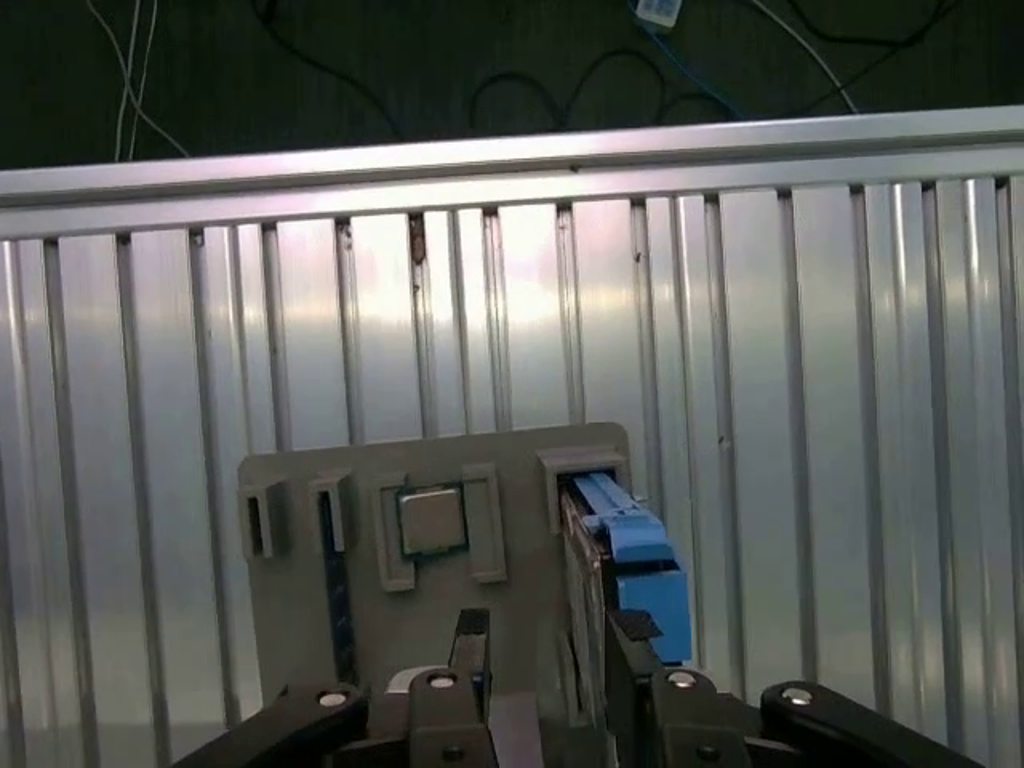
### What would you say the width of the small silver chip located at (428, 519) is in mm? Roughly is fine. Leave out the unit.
32

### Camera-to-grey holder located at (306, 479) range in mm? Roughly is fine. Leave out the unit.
335

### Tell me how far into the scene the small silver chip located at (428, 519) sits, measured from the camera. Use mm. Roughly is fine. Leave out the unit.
325

